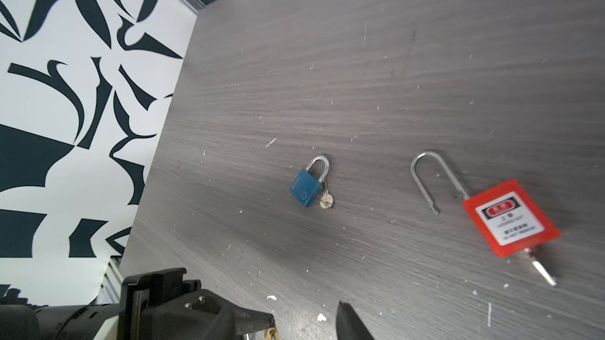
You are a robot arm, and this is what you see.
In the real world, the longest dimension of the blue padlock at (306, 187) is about six centimetres.
